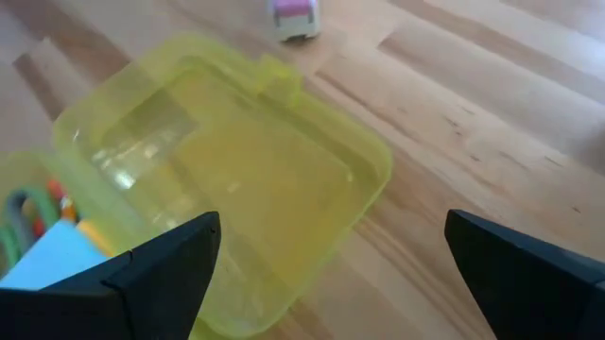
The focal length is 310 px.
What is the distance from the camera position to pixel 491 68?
214mm

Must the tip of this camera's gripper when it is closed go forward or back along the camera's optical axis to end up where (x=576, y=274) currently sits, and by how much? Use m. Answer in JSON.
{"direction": "back", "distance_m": 0.048}

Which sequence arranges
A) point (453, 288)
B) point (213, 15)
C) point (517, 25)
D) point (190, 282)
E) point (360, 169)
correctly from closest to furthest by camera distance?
point (190, 282)
point (453, 288)
point (360, 169)
point (517, 25)
point (213, 15)

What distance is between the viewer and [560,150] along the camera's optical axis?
18.5cm

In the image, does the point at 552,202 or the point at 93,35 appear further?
the point at 93,35

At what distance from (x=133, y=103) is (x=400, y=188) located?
231 mm

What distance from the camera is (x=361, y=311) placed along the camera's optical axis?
17.1 cm

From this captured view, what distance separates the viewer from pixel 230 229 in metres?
0.203

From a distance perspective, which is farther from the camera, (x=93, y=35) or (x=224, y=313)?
(x=93, y=35)

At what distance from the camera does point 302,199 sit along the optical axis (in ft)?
0.662

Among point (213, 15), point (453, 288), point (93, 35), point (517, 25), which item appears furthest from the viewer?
point (93, 35)

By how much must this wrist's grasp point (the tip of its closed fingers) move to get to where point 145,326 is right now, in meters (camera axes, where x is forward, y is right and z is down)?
(-0.043, -0.046, 0.015)

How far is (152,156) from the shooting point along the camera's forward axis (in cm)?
23.7

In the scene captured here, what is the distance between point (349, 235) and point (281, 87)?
0.415ft

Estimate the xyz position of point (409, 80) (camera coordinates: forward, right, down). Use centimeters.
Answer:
(22.2, 7.4, -6.6)

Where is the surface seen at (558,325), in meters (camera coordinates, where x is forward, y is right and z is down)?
(0.065, 0.053, 0.033)

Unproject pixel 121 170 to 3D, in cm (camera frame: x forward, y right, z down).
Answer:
(23.7, -14.6, -0.1)

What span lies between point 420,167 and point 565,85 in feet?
0.367

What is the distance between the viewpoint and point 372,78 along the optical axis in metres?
0.228

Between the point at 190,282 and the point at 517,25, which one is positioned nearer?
the point at 190,282

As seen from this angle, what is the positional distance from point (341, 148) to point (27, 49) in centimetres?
35.4

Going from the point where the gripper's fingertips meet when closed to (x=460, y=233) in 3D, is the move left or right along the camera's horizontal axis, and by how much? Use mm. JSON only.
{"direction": "right", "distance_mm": 38}

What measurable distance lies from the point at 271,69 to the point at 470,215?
19.7 cm

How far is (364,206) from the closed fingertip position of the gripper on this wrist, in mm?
87

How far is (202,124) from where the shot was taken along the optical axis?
241 mm

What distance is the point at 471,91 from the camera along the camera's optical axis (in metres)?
0.210

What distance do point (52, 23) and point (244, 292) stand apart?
0.365 m
